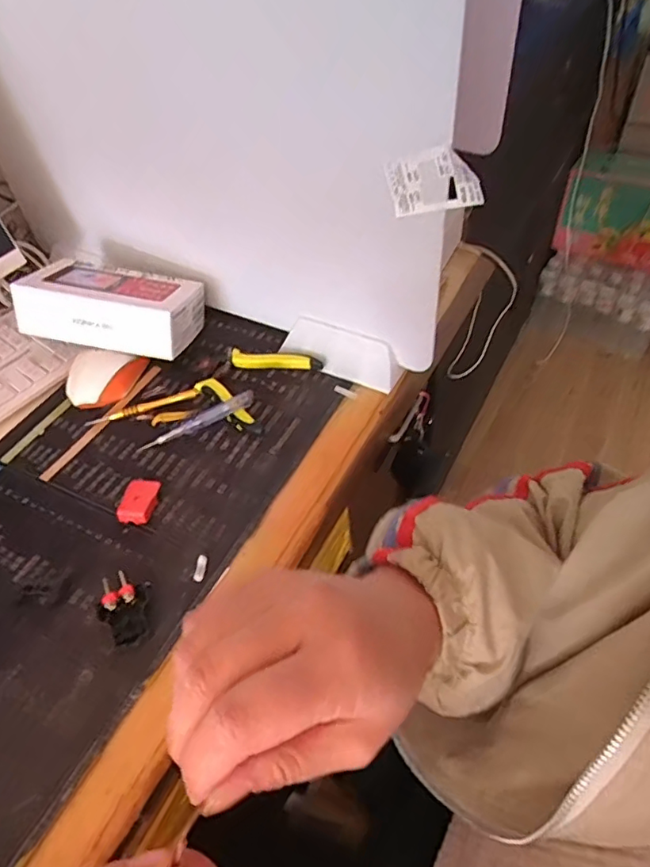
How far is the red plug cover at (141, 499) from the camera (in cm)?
49.4
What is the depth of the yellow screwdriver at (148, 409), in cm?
57.4
